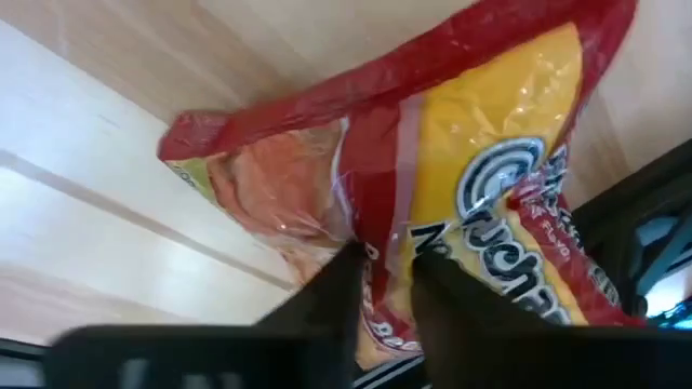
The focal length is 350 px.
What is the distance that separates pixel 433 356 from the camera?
0.300 ft

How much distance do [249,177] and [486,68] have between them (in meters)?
0.058

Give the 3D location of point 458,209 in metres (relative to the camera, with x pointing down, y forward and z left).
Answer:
(0.003, 0.082, -0.025)

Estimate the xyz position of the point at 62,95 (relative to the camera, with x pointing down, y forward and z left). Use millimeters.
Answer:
(-23, 79, 67)

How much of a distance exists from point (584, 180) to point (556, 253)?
39 mm

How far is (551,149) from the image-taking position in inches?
3.05

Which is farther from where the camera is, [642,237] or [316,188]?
[642,237]

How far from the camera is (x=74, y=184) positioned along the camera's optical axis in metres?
0.094

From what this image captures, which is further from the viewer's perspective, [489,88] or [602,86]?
[602,86]

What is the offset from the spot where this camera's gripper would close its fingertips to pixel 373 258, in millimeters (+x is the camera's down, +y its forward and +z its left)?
(-2, -17, 5)

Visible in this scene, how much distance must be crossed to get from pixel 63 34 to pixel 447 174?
0.283ft

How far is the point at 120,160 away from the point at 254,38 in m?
0.049

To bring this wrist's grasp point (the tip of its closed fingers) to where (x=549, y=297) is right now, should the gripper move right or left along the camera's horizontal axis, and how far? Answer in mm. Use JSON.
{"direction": "right", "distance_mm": 47}

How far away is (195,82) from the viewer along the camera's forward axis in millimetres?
82

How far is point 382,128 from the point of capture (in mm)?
72

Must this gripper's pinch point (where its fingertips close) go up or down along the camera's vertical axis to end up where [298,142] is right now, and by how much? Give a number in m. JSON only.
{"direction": "up", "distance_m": 0.031}

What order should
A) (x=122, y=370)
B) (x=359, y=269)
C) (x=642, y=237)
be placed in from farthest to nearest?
(x=642, y=237) → (x=359, y=269) → (x=122, y=370)

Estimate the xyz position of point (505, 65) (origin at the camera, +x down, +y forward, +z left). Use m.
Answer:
(-0.025, 0.066, -0.029)

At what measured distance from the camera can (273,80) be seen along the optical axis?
0.085 m

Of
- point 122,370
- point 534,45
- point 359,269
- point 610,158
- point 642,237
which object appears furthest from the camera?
point 642,237

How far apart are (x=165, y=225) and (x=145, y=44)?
0.178ft

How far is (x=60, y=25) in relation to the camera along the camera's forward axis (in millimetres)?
71

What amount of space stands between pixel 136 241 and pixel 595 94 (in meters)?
0.146

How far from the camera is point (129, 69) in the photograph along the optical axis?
0.078 metres

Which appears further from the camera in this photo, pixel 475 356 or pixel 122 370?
pixel 475 356

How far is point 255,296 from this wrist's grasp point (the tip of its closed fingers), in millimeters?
59

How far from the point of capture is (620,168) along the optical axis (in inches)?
4.74
